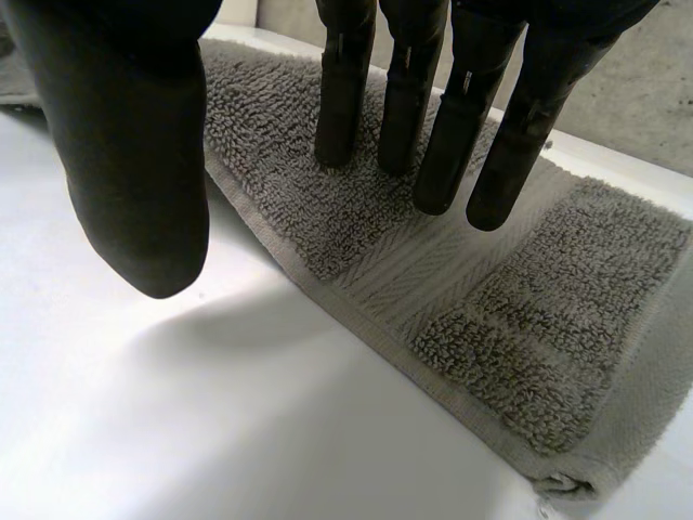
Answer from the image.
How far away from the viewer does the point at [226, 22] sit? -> 33.4 in.
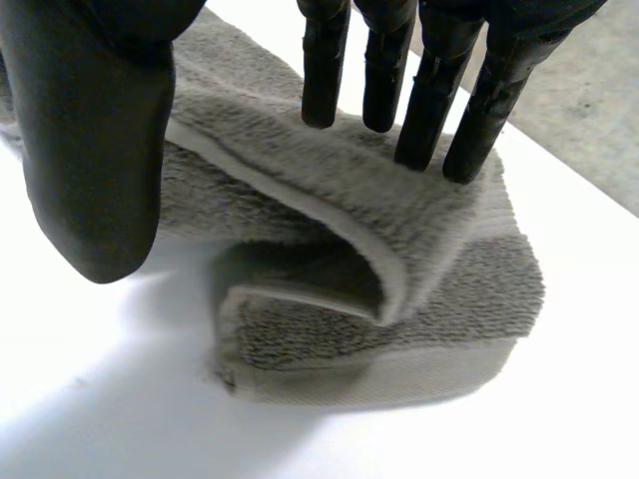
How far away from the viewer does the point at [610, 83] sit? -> 21.0 in.
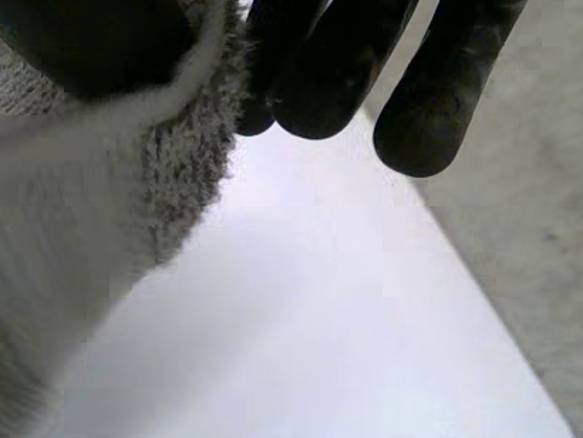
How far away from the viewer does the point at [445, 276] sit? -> 27.2 in.
